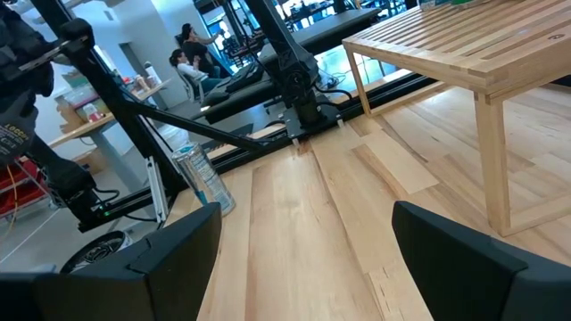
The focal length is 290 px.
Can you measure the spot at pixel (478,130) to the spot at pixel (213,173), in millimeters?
380
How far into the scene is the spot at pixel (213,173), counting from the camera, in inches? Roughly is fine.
19
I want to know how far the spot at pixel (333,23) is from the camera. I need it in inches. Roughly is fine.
42
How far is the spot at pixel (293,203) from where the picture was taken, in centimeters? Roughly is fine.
46
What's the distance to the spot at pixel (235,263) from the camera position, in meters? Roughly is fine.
0.40
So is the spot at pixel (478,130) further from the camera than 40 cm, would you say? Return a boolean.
False
